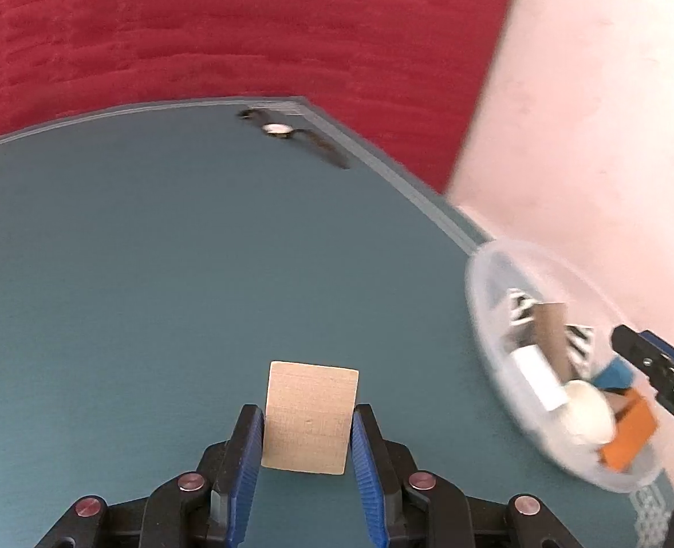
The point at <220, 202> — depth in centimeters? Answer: about 27 cm
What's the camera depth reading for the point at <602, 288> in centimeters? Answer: about 62 cm
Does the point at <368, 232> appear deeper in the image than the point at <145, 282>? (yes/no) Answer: yes
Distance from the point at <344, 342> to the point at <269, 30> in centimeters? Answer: about 51 cm
